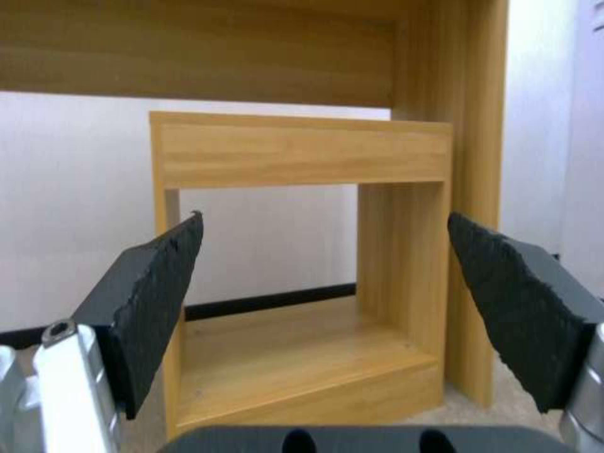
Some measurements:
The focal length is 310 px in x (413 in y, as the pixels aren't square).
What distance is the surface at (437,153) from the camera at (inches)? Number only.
24.2
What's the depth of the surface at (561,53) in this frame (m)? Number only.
1.349
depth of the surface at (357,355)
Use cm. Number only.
69.8
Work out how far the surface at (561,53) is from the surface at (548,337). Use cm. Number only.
176.9
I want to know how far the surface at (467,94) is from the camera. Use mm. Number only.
689
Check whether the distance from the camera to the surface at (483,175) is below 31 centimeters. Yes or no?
no
